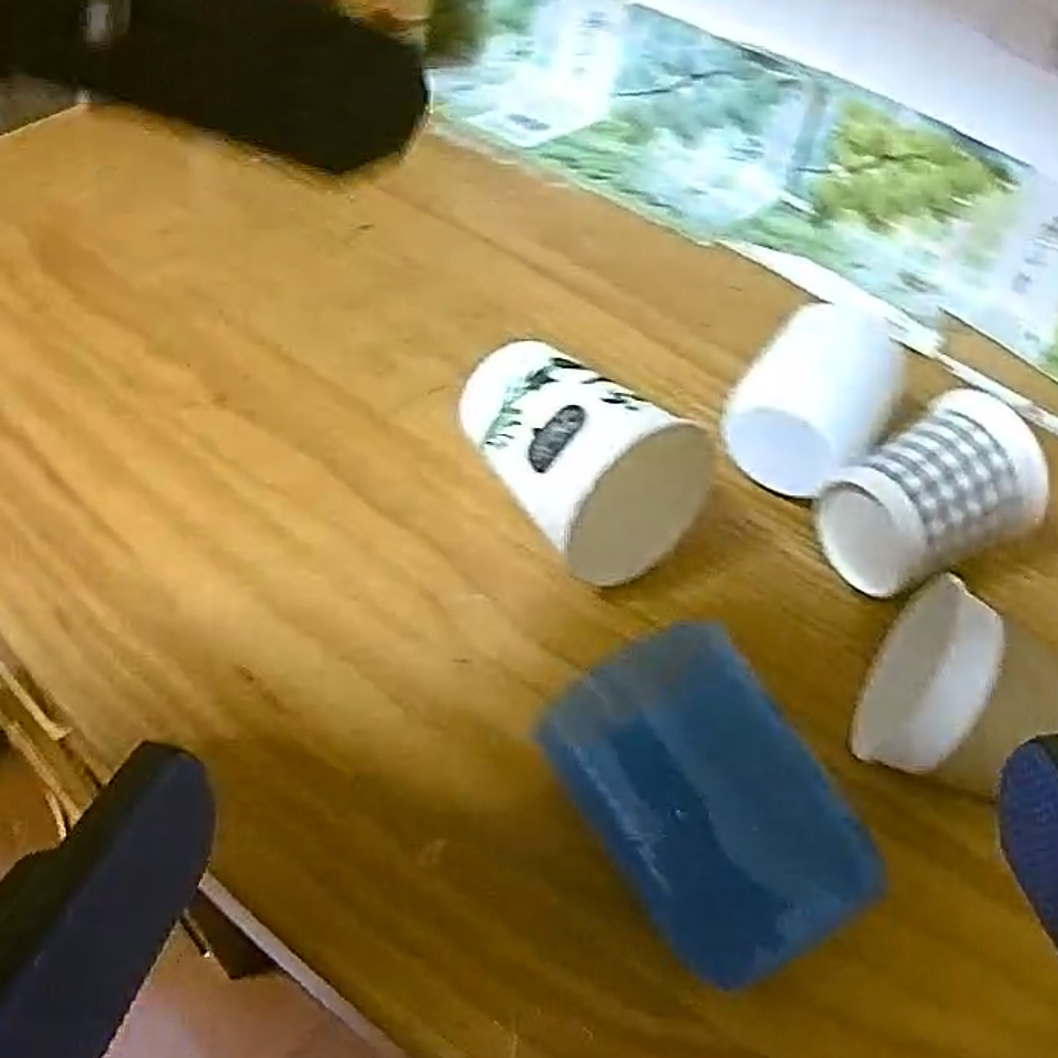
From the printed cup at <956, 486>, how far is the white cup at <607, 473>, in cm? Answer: From the printed cup at <956, 486> to the white cup at <607, 473> it is 14.6 cm.
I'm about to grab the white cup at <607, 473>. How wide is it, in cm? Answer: To fit around the white cup at <607, 473>, the fingers should spread 6.0 cm.
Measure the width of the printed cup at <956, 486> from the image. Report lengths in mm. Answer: In reality, the printed cup at <956, 486> is 57 mm wide.
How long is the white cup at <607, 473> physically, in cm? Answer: The physical length of the white cup at <607, 473> comes to roughly 10.1 cm.
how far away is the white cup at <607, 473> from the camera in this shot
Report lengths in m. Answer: The white cup at <607, 473> is at a depth of 0.319 m.
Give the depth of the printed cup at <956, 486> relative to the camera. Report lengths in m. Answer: The z-distance from the camera to the printed cup at <956, 486> is 0.361 m.
